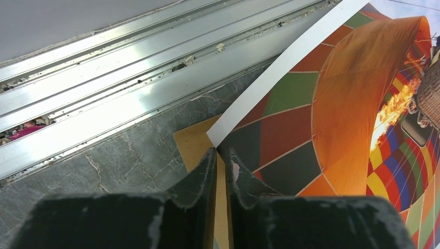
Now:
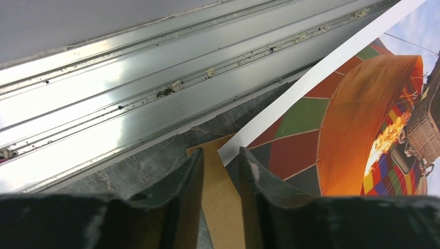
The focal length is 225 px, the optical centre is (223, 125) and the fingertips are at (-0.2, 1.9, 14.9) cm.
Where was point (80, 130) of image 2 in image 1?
[106, 102]
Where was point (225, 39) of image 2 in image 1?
[234, 18]
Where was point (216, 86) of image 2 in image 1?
[226, 59]
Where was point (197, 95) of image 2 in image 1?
[208, 68]
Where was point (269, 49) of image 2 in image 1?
[277, 24]
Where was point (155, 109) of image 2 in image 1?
[170, 82]
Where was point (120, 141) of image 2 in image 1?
[140, 110]
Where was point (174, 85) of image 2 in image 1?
[186, 61]
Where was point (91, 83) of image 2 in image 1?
[114, 62]
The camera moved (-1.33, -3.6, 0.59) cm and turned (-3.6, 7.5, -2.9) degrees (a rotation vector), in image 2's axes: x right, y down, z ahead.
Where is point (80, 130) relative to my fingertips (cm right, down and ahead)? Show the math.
In image 1: (106, 102)
Lens distortion: small
With the camera's turn undone = (106, 102) rotated by (3.6, -7.5, 2.9) degrees = (66, 78)
Parallax in y = 78 - 130 = -52 px
Pixels from centre = 78 - 125 = -47 px
Depth = (focal length * move down - pixels from centre * move ahead) / parallax = (225 * (-3.6) - (-47) * 0.59) / (-52) = (-810 - (-27.73)) / (-52) = -782.27 / (-52) = 15.0 cm
Right of the camera = (x - centre x) * depth / focal length = (80 - 223) * 15.0 / 225 = -9.5 cm
Down from the camera = (y - centre y) * depth / focal length = (130 - 125) * 15.0 / 225 = 0.3 cm
Offset = (right, down, depth) - fingertips = (-9.5, 0.3, 15.0) - (-0.2, 1.9, 14.9) = (-9.3, -1.6, 0.1) cm
Is that point where the fingertips would close? no
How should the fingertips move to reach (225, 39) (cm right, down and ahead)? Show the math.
In image 1: (234, 18)
Lens distortion: small
With the camera's turn undone = (234, 18) rotated by (3.6, -7.5, 2.9) degrees = (210, 0)
Parallax in y = 0 - 39 = -39 px
Pixels from centre = 0 - 125 = -125 px
Depth = (focal length * move down - pixels from centre * move ahead) / parallax = (225 * (-3.6) - (-125) * 0.59) / (-39) = (-810 - (-73.75)) / (-39) = -736.25 / (-39) = 18.9 cm
Right of the camera = (x - centre x) * depth / focal length = (225 - 223) * 18.9 / 225 = 0.2 cm
Down from the camera = (y - centre y) * depth / focal length = (39 - 125) * 18.9 / 225 = -7.2 cm
Offset = (right, down, depth) - fingertips = (0.2, -7.2, 18.9) - (-0.2, 1.9, 14.9) = (0.4, -9.1, 4.0) cm
Is that point where the fingertips would close? no
